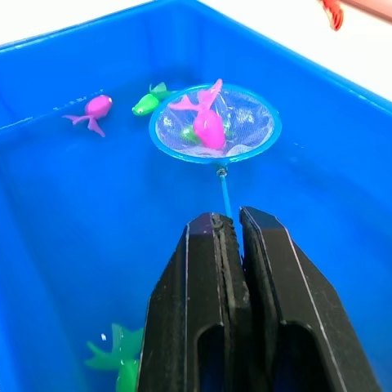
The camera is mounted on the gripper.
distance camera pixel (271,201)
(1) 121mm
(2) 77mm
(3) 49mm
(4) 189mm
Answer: 4
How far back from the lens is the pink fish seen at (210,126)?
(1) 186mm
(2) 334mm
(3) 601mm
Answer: 1
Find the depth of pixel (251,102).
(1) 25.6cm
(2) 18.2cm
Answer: 2
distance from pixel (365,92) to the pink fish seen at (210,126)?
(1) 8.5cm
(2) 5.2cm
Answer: 1
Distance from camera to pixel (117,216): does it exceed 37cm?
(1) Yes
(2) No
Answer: 2
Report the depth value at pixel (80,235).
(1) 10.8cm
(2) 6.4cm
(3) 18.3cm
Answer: 3
